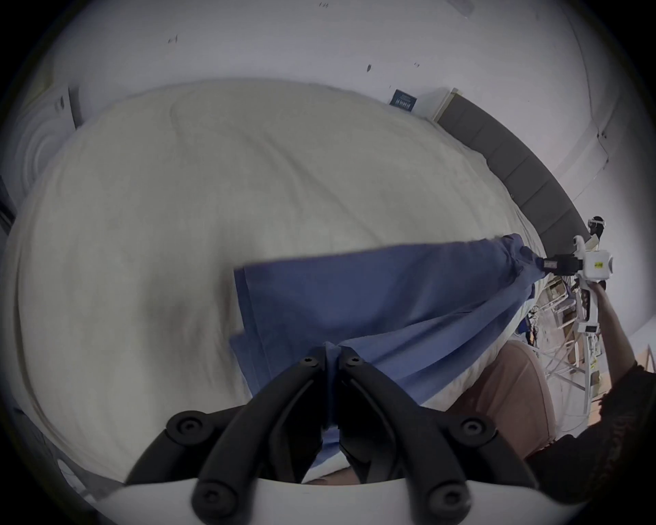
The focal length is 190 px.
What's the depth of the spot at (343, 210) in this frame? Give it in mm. 244
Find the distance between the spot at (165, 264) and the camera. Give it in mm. 141
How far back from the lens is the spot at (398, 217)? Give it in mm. 290
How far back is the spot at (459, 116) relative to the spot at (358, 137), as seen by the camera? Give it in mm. 355
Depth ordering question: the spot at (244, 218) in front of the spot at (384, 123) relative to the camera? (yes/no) Yes
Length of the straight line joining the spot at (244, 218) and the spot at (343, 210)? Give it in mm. 123
